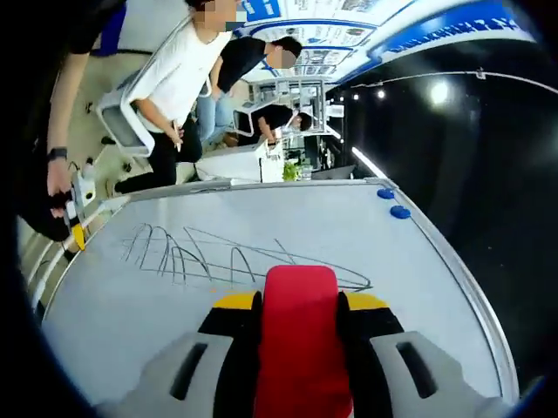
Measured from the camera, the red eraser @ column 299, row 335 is 8.2 cm away.
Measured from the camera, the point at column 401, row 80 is 199.8 cm away.
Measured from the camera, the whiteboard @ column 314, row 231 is 19.6 cm away.
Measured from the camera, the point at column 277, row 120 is 193.9 cm away.
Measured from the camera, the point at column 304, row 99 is 425.5 cm away.
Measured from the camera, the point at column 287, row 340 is 7.9 cm away.
